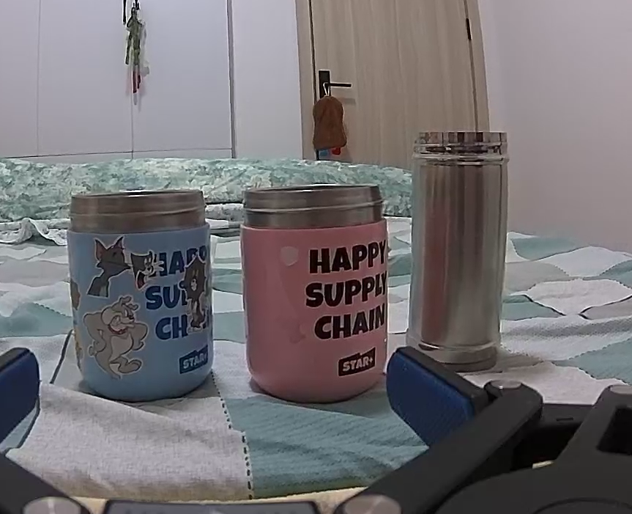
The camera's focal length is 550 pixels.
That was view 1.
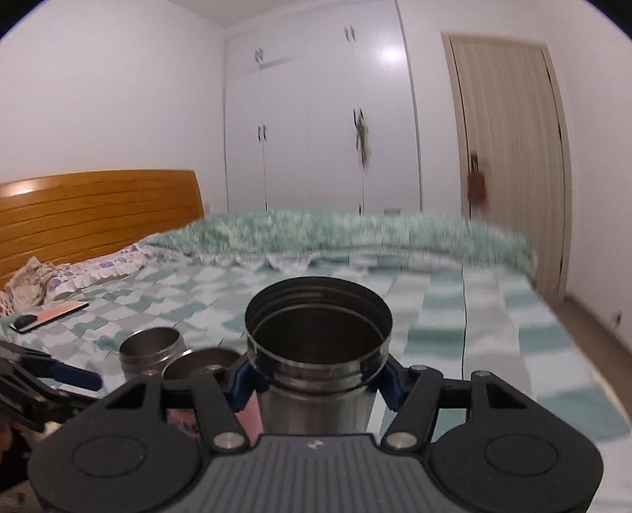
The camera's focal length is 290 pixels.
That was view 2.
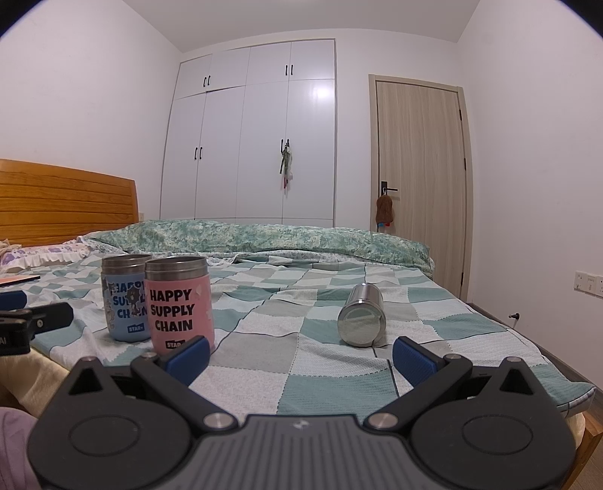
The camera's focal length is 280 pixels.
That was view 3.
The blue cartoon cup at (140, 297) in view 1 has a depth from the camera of 0.27 m.
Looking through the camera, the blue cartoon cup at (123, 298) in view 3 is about 0.31 m away.
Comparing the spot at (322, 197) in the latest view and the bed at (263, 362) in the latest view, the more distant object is the spot at (322, 197) in the latest view.
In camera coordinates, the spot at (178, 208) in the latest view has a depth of 2.51 m.
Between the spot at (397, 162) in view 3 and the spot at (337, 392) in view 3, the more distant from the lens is the spot at (397, 162) in view 3.
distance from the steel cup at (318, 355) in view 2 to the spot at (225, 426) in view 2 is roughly 0.08 m
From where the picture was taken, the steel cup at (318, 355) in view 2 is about 0.14 m away.
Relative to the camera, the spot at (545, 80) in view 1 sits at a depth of 2.10 m.
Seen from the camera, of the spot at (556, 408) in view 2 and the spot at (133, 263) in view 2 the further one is the spot at (133, 263) in view 2.
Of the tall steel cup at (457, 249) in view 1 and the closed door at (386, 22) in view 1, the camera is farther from the closed door.
